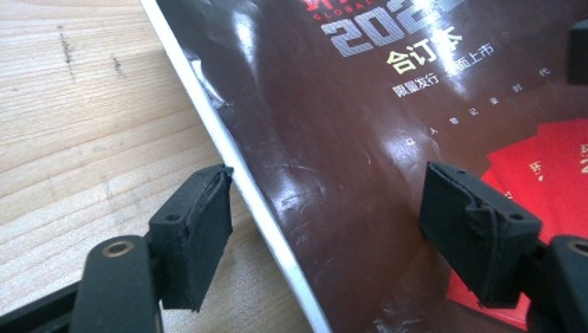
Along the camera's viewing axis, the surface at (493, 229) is 2.6 inches out.
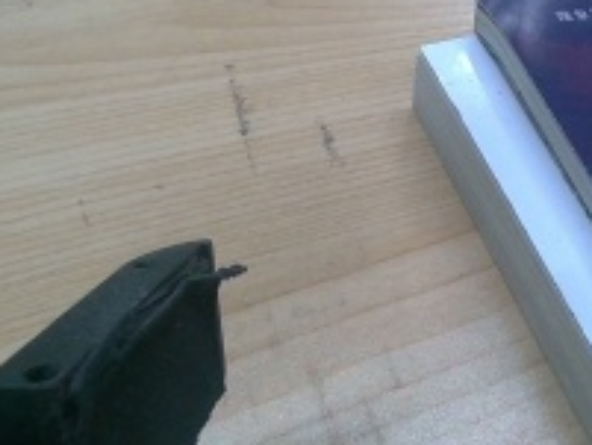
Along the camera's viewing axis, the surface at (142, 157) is 7.1 inches out.
